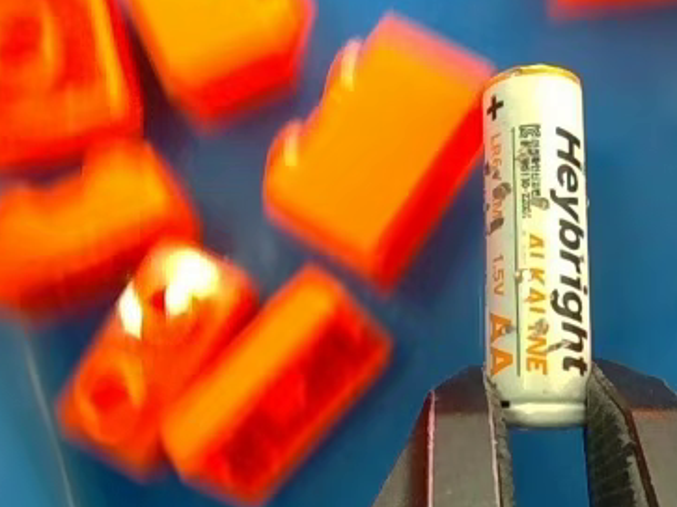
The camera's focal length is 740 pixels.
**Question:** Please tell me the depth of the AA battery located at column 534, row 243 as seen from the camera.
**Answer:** Looks like 99 mm.

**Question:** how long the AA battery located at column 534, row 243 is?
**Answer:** My estimate is 50 mm.

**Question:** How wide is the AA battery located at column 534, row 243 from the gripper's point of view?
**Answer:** Approximately 13 mm.

